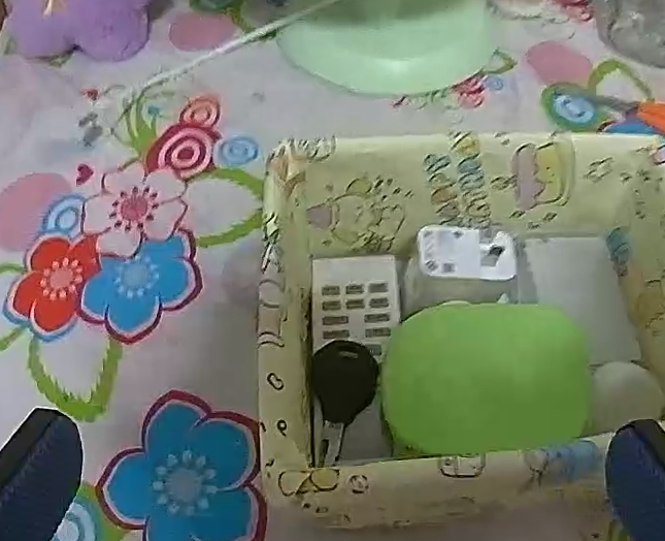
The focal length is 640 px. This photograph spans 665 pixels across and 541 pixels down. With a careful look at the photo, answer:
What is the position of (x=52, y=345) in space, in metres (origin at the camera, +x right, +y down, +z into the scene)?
(-0.159, 0.044, 0.335)

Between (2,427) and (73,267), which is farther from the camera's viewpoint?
(73,267)

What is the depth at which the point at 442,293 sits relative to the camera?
29.6 cm

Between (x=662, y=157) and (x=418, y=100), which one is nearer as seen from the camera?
(x=662, y=157)

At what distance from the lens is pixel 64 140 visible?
42.2 cm

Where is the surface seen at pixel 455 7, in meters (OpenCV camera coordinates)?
(0.098, -0.207, 0.466)

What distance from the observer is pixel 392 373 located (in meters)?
0.274

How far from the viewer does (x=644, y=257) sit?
29.2 cm

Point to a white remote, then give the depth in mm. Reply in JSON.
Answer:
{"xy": [355, 301], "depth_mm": 317}

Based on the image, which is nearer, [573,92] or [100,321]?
[100,321]

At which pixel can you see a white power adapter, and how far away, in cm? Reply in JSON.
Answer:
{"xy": [464, 252], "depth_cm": 29.1}

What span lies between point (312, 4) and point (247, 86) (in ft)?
0.289

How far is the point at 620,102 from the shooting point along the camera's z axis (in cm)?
43.9

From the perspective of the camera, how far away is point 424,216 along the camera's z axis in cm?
31.6

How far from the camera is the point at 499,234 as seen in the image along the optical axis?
0.295 metres

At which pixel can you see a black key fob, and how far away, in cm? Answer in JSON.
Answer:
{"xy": [345, 378], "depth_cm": 28.8}

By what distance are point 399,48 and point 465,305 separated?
0.234 m

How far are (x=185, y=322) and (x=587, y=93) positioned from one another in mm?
336

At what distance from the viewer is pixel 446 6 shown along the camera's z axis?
465mm

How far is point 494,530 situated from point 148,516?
0.166m
